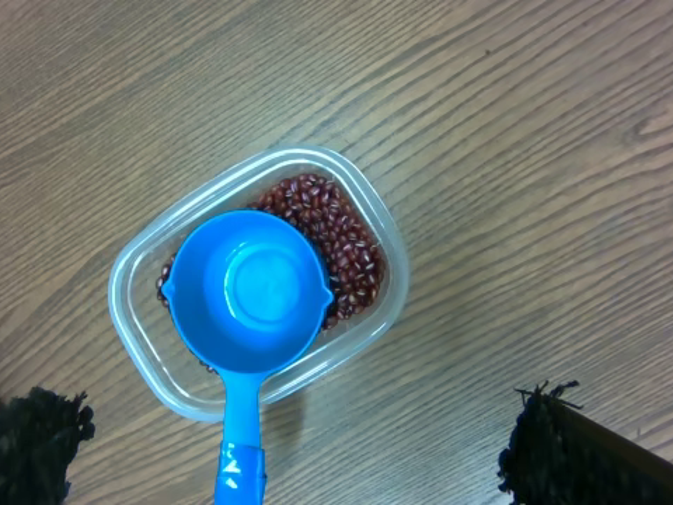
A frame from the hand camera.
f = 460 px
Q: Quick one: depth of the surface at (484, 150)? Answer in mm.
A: About 304 mm
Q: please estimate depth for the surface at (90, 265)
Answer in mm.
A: About 319 mm
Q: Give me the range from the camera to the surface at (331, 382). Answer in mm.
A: About 314 mm
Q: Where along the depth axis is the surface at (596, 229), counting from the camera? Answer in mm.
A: About 302 mm
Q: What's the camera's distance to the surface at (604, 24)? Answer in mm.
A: About 297 mm
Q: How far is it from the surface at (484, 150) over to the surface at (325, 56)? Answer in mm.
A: About 123 mm
